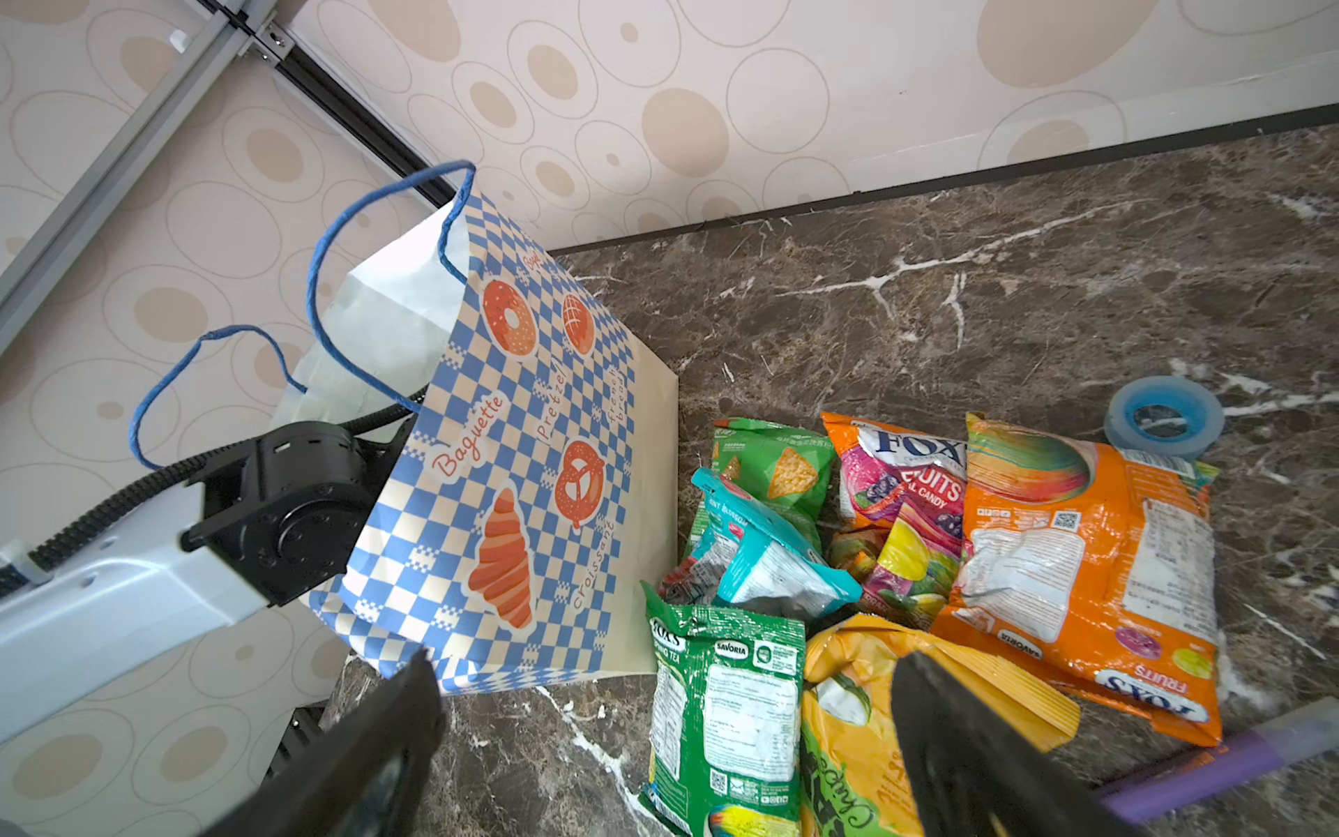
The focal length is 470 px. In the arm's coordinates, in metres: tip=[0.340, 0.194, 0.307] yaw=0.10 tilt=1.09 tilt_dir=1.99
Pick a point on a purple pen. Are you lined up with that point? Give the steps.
Purple pen: at (1141, 797)
Going straight down, the gripper lands at: (895, 699)
Gap right in the picture ≈ 0.107 m
Gap up in the picture ≈ -0.042 m
Picture right, in the arm's axes = (cos(yaw), sin(yaw)) = (cos(0.10), sin(0.10)) = (0.995, 0.100)
Picture up, in the arm's axes = (-sin(yaw), cos(yaw)) = (-0.100, 0.995)
Move = gap right × picture right + gap up × picture up = 0.107 × (0.995, 0.100) + (-0.042) × (-0.100, 0.995) = (0.111, -0.031) m
New position = tip + move = (0.340, 0.194) + (0.111, -0.031) = (0.451, 0.163) m
Distance to move = √(0.111² + (-0.031)²) = 0.115 m
Lined up (within 0.02 m)? 0.115 ≥ 0.02, so no
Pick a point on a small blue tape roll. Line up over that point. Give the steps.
Small blue tape roll: at (1164, 390)
Going straight down, the gripper lands at: (895, 699)
Gap right in the picture ≈ 0.195 m
Gap up in the picture ≈ 0.150 m
Picture right, in the arm's axes = (cos(yaw), sin(yaw)) = (cos(0.10), sin(0.10)) = (0.995, 0.100)
Picture up, in the arm's axes = (-sin(yaw), cos(yaw)) = (-0.100, 0.995)
Move = gap right × picture right + gap up × picture up = 0.195 × (0.995, 0.100) + 0.150 × (-0.100, 0.995) = (0.179, 0.169) m
New position = tip + move = (0.340, 0.194) + (0.179, 0.169) = (0.519, 0.363) m
Distance to move = √(0.179² + 0.169²) = 0.246 m
Already lined up (within 0.02 m)? 0.246 ≥ 0.02, so no
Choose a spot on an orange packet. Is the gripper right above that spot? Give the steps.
Orange packet: at (1081, 594)
Going straight down, the gripper lands at: (895, 699)
Gap right in the picture ≈ 0.112 m
Gap up in the picture ≈ 0.045 m
Picture right, in the arm's axes = (cos(yaw), sin(yaw)) = (cos(0.10), sin(0.10)) = (0.995, 0.100)
Picture up, in the arm's axes = (-sin(yaw), cos(yaw)) = (-0.100, 0.995)
Move = gap right × picture right + gap up × picture up = 0.112 × (0.995, 0.100) + 0.045 × (-0.100, 0.995) = (0.107, 0.056) m
New position = tip + move = (0.340, 0.194) + (0.107, 0.056) = (0.447, 0.250) m
Distance to move = √(0.107² + 0.056²) = 0.121 m
Lined up (within 0.02 m)? 0.121 ≥ 0.02, so no
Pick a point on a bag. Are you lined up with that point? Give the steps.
Bag: at (518, 530)
Going straight down, the gripper lands at: (895, 699)
Gap right in the picture ≈ -0.144 m
Gap up in the picture ≈ 0.077 m
Picture right, in the arm's axes = (cos(yaw), sin(yaw)) = (cos(0.10), sin(0.10)) = (0.995, 0.100)
Picture up, in the arm's axes = (-sin(yaw), cos(yaw)) = (-0.100, 0.995)
Move = gap right × picture right + gap up × picture up = -0.144 × (0.995, 0.100) + 0.077 × (-0.100, 0.995) = (-0.151, 0.062) m
New position = tip + move = (0.340, 0.194) + (-0.151, 0.062) = (0.189, 0.256) m
Distance to move = √((-0.151)² + 0.062²) = 0.163 m
Lined up (within 0.02 m)? 0.163 ≥ 0.02, so no
